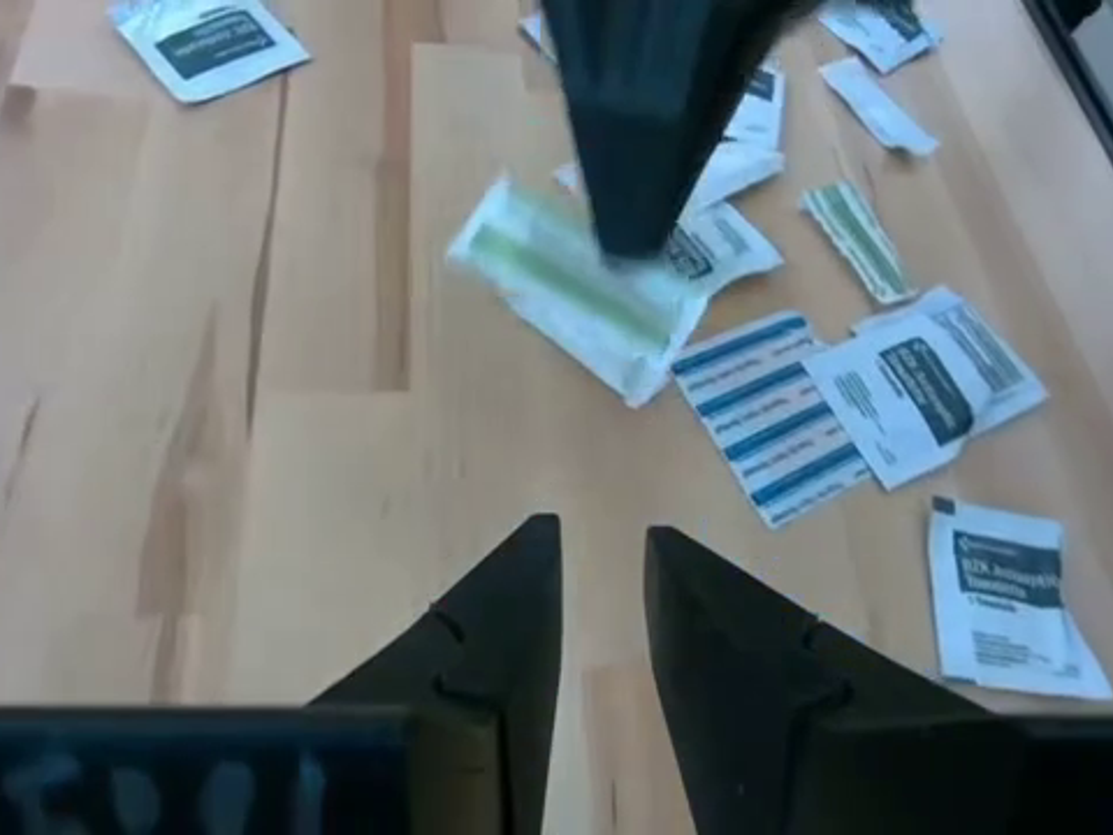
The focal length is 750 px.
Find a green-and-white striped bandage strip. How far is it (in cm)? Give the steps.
Pixel: (833, 205)
Edges: (822, 188), (907, 297)
Size in pixels = sqrt((907 - 822)**2 + (297 - 188)**2) = 138 px
Real size ~ 5.4 cm
Depth = focal length * real size / size in pixels = 750 * 5.4 / 138 = 29.3 cm
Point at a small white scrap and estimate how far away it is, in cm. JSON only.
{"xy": [889, 124], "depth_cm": 31.7}
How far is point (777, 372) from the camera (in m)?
0.249
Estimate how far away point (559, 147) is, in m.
0.277
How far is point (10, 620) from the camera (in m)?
0.174
